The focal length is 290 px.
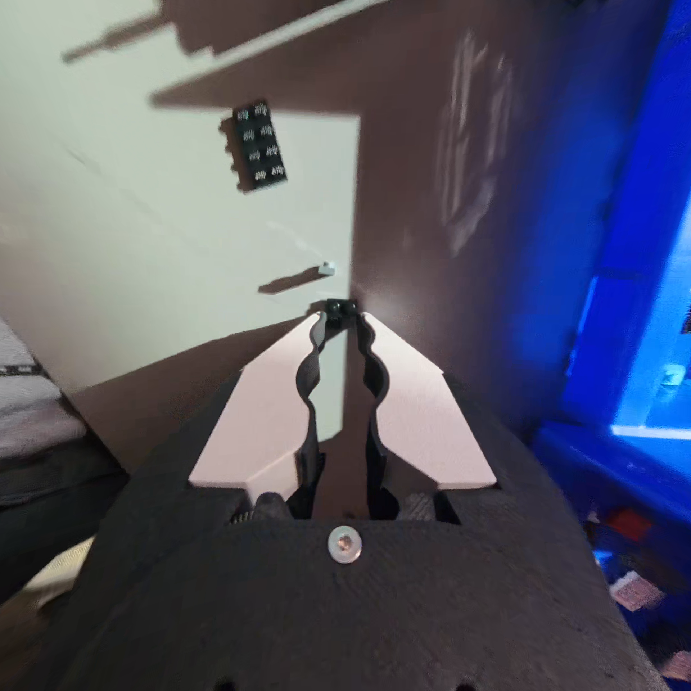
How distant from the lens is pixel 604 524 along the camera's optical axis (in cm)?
18.7

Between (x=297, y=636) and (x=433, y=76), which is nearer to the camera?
(x=297, y=636)

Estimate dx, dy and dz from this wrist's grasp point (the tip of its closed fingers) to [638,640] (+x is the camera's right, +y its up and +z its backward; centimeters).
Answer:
(21.8, -23.2, -6.1)

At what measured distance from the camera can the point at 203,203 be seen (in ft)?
0.466

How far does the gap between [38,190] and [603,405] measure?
0.274 m

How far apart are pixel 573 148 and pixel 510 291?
0.068 meters

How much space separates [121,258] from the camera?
14.9 centimetres

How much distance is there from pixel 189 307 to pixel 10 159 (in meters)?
0.102

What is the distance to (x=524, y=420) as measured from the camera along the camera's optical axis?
172 mm

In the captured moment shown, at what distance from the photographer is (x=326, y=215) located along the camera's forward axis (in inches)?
5.63

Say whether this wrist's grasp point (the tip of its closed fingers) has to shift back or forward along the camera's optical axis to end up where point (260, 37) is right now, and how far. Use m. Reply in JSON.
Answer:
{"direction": "back", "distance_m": 0.029}

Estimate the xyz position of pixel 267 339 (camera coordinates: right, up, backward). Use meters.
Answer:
(-0.043, 0.003, -0.161)

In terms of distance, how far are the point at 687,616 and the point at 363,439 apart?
268 millimetres

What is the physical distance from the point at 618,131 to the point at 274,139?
0.156 meters

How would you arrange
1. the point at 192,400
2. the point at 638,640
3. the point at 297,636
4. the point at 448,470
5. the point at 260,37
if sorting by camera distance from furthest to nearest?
the point at 638,640 > the point at 192,400 > the point at 260,37 > the point at 448,470 > the point at 297,636

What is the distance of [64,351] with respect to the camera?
163 millimetres

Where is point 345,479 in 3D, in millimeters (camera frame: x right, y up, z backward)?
(0, -85, -184)

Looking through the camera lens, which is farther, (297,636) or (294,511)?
(294,511)

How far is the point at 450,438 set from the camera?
2.95 inches

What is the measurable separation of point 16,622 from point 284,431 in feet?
4.493

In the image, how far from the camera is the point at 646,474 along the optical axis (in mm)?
101

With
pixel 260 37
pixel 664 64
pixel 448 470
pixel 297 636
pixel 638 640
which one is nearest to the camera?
pixel 297 636

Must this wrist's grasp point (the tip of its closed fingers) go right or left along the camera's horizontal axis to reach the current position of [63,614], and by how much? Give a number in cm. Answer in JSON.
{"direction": "left", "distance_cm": 4.3}

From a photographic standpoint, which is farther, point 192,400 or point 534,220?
point 192,400

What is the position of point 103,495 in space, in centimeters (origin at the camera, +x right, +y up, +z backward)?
(-14.8, -9.2, -17.8)

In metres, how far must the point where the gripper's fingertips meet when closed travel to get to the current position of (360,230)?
0.045

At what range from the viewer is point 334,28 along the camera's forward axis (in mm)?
122
